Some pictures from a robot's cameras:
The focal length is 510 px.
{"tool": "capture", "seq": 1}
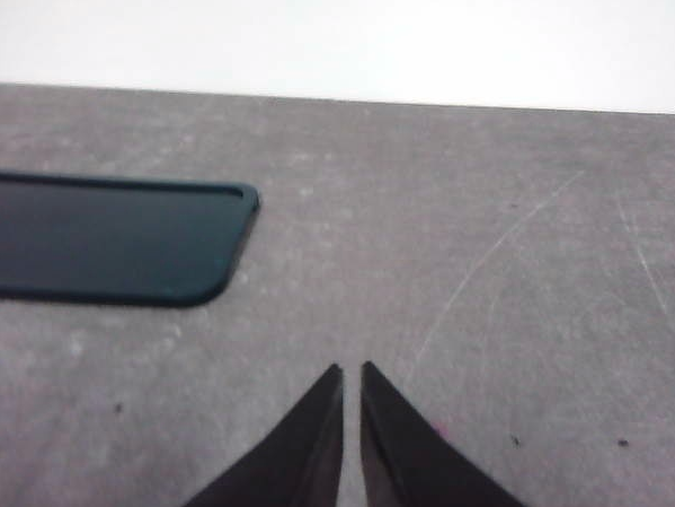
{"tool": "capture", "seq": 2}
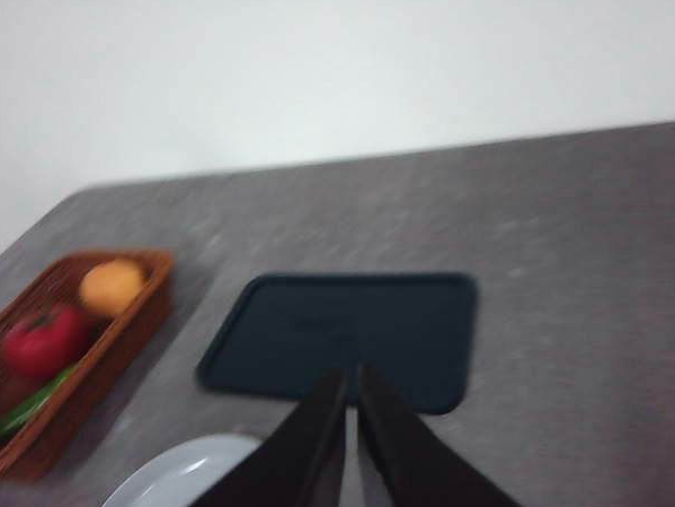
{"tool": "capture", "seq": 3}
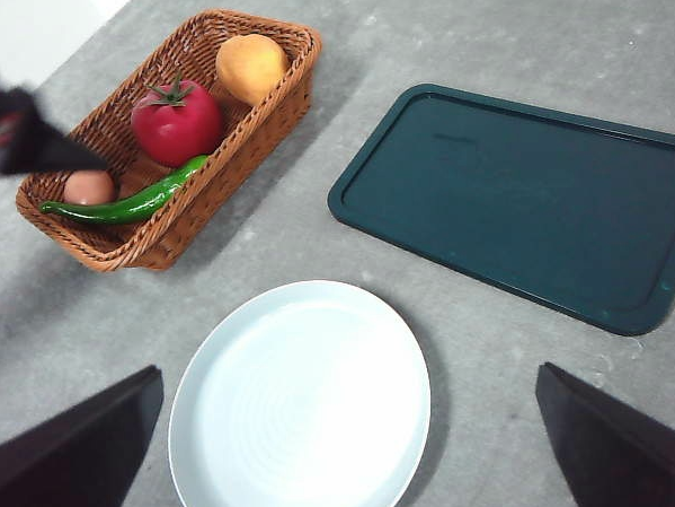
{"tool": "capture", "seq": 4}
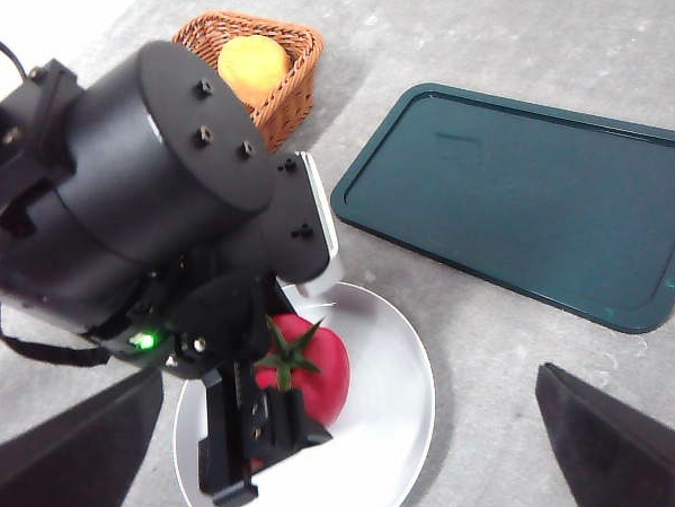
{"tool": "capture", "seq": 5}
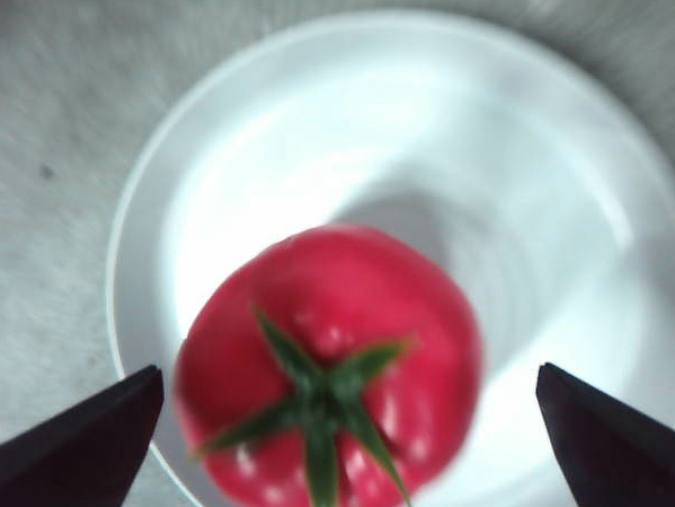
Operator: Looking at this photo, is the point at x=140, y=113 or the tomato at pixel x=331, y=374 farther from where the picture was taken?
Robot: The point at x=140, y=113.
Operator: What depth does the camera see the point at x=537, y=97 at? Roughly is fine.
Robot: Looks like 14 cm.
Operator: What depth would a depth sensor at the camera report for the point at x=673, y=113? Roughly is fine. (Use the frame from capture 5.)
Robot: 15 cm, roughly.
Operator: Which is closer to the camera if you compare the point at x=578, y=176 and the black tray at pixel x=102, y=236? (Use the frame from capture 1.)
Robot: The black tray at pixel x=102, y=236, it seems.
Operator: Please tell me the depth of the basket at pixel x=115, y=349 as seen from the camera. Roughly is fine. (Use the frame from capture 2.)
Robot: Its depth is about 53 cm.
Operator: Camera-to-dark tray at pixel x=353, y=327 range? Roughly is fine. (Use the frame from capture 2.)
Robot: The camera is 50 cm from the dark tray at pixel x=353, y=327.
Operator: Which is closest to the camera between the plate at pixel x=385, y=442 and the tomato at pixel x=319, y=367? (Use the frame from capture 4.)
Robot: The tomato is in front.
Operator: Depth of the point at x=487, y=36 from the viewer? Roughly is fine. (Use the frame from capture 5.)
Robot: 14 cm from the camera.
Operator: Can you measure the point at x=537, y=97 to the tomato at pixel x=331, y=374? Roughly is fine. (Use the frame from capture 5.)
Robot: I get 10 cm.
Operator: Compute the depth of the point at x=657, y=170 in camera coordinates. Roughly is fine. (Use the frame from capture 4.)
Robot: I'd estimate 36 cm.
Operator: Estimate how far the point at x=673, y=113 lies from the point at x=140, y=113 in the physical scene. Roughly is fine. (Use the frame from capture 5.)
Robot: 17 cm
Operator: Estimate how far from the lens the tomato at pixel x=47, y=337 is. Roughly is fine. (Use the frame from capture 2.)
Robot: Maybe 52 cm.
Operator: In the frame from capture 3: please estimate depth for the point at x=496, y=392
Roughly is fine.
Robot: Maybe 32 cm.
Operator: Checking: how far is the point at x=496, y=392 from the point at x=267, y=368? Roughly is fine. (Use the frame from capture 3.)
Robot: Straight line: 16 cm.
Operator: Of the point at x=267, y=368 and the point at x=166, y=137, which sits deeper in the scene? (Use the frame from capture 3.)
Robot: My answer is the point at x=166, y=137.
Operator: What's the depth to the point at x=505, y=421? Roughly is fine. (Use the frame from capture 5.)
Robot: 17 cm, roughly.
